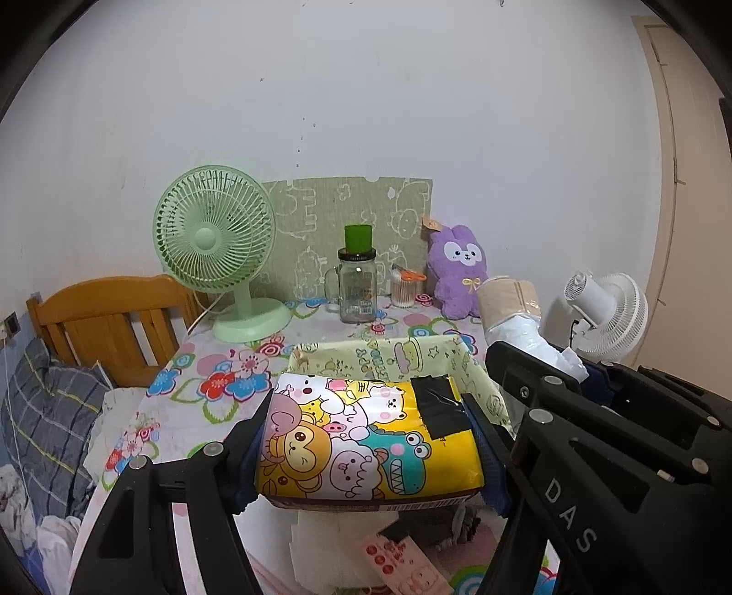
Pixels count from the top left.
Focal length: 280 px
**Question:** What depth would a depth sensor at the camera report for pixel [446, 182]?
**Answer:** Pixel [446, 182] sits about 579 mm away.

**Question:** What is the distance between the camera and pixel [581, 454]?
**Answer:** It's roughly 46 mm from the lens.

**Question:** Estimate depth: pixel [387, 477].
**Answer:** 76 mm from the camera.

